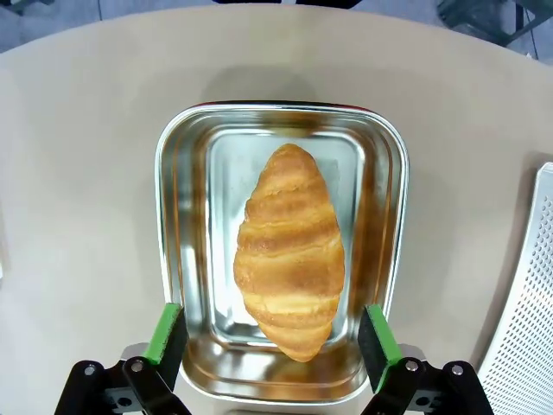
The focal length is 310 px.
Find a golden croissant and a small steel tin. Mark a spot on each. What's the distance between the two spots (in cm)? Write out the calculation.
Golden croissant: pixel (289, 251), depth ≈ 16.7 cm
Small steel tin: pixel (168, 217), depth ≈ 16.7 cm
Offset in the image plane ≈ 6.9 cm
Depth offset = 16.7 - 16.7 = 0.0 cm
Total distance = √(offset in the image plane² + depth offset²) = √(6.9² + 0.0²) = 6.9 cm
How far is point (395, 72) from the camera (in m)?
0.179
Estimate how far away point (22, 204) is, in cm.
22.2
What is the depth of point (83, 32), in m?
0.179
